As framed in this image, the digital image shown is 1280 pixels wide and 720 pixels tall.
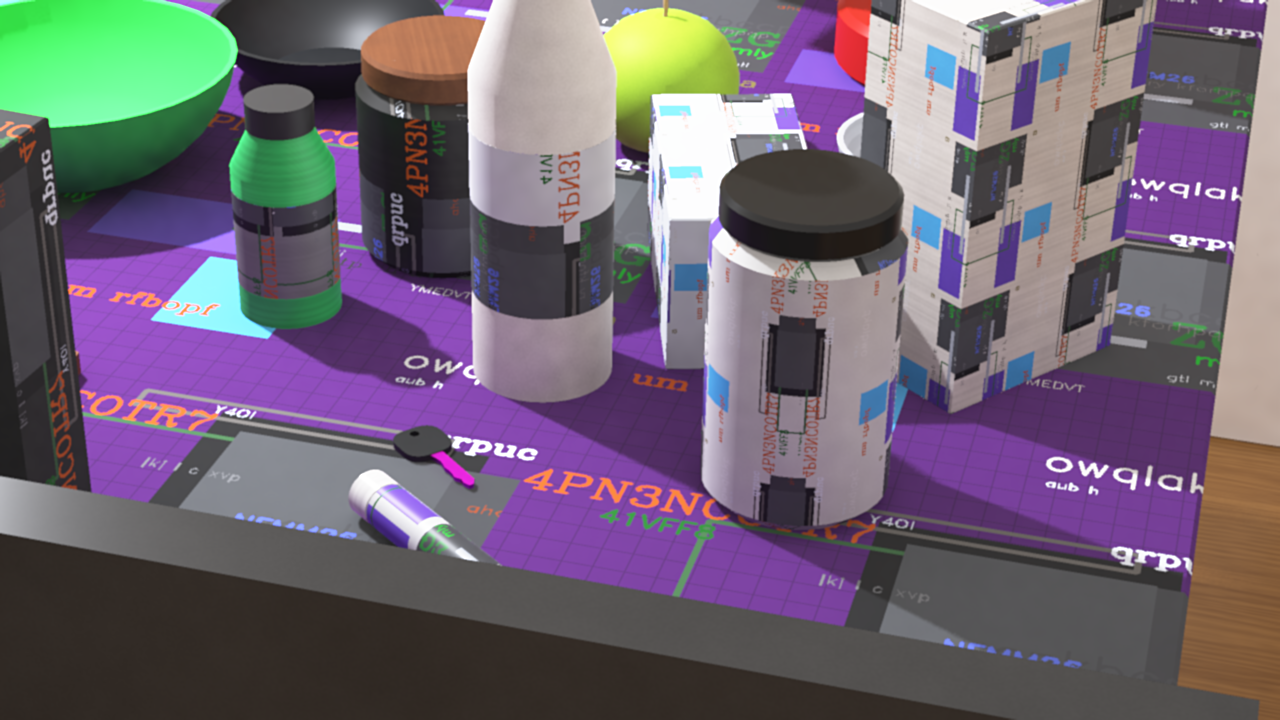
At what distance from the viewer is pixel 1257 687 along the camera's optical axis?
6.808ft

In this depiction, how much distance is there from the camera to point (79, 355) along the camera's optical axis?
1.033 metres

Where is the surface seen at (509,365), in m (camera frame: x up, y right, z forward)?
(-0.002, -0.055, 1.001)

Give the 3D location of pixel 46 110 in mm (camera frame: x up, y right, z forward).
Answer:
(129, -307, 1233)

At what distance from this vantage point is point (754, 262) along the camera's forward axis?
2.862ft

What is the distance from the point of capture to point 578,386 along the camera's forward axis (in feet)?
3.307

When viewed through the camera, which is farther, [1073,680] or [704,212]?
[704,212]

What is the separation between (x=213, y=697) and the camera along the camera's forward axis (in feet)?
1.693

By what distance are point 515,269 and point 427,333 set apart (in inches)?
3.68

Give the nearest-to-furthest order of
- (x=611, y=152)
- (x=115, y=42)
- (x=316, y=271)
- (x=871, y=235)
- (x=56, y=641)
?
(x=56, y=641), (x=871, y=235), (x=611, y=152), (x=316, y=271), (x=115, y=42)

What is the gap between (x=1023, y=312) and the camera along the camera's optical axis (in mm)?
1006

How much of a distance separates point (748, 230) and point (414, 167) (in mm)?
246

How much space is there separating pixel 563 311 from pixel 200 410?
0.517 feet

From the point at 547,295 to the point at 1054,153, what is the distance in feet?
0.707

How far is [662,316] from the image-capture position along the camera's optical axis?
3.434 feet

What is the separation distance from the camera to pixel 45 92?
1237mm

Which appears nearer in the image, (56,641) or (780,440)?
(56,641)

